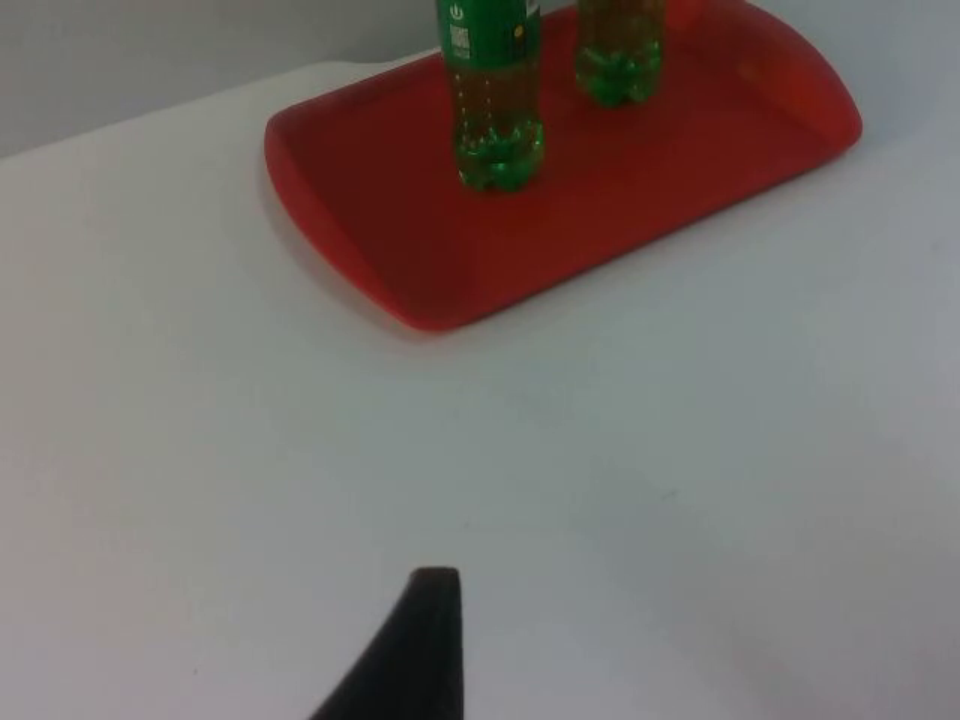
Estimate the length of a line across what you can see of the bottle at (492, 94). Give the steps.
Real span ≈ 5.2 cm
Opposite edges: (453, 96), (537, 93)
Span in pixels = √((537 - 453)² + (96 - 93)²) = 84 px
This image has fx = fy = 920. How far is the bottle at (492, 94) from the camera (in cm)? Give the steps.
Depth = focal length · real span / span in pixels = 920 · 5.2 / 84 = 57.0 cm
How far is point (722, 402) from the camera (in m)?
0.498
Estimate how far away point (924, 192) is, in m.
0.598
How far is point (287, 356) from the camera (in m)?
0.539
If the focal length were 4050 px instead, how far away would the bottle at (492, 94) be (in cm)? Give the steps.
Depth = focal length · real span / span in pixels = 4050 · 5.2 / 84 = 250.7 cm
